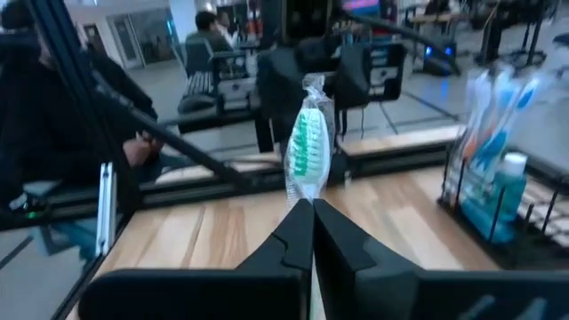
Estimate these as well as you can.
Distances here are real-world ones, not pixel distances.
Euclidean distance point (227, 190) to point (380, 125):
105.7 in
direct distance point (198, 82)–point (69, 68):
30.5 in
which nearer point (198, 82) or point (88, 203):
Point (88, 203)
farther from camera (point (227, 190) vs point (380, 125)):
Point (380, 125)
viewer distance to point (69, 68):
17.0 in
point (392, 124) → point (88, 203) length:
112.6 in
point (392, 124) vs point (191, 220) closest:
Point (191, 220)
